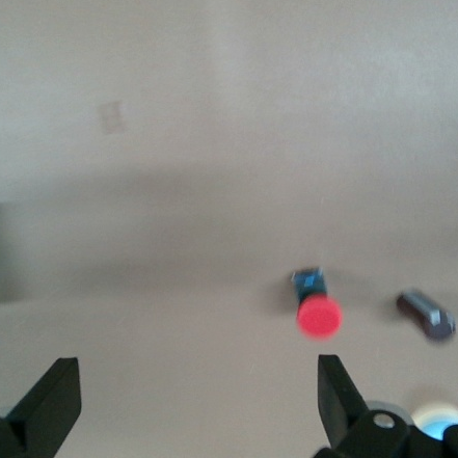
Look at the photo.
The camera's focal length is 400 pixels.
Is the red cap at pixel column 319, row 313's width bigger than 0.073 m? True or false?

False.

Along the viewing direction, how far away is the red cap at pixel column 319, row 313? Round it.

34 cm.

